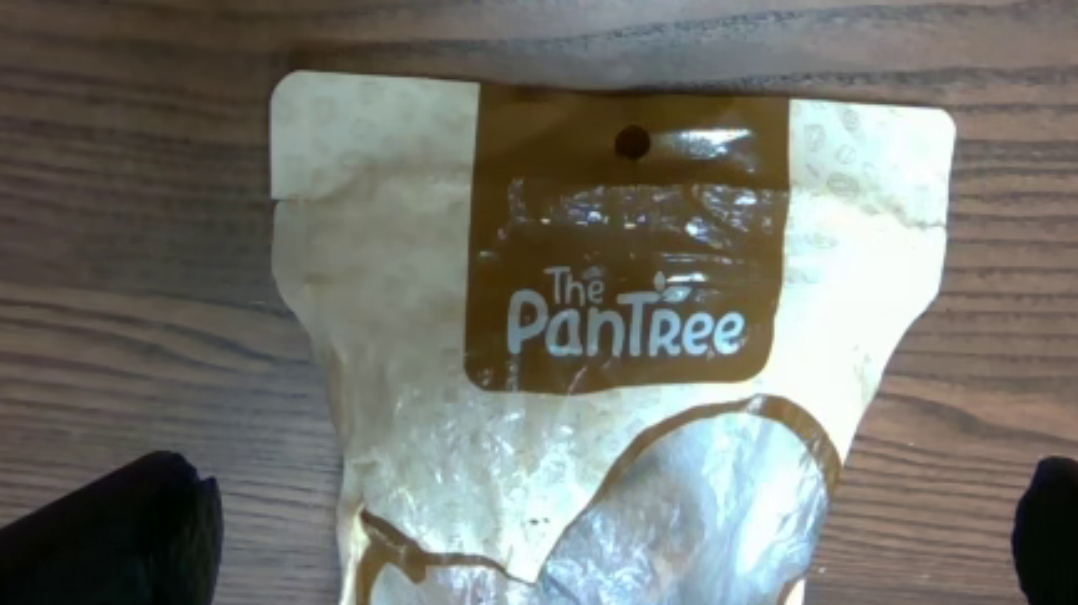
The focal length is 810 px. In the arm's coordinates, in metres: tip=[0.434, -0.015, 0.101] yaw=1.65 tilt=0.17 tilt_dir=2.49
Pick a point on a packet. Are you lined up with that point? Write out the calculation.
Packet: pixel (606, 280)
Spot straight below the gripper: (542, 254)
Gap right in the picture ≈ 0.014 m
Gap up in the picture ≈ -0.006 m
Picture right, in the arm's axes = (cos(yaw), sin(yaw)) = (cos(1.65), sin(1.65)) = (-0.079, 0.997)
Picture up, in the arm's axes = (-sin(yaw), cos(yaw)) = (-0.997, -0.079)
Move = gap right · picture right + gap up · picture up = 0.014 · (-0.079, 0.997) + (-0.006) · (-0.997, -0.079) = (0.005, 0.014) m
Target = tip + move = (0.434, -0.015) + (0.005, 0.014) = (0.439, -0.001) m
Distance to move = √(0.005² + 0.014²) = 0.015 m
Lined up (within 0.02 m)? 0.015 < 0.02, so yes
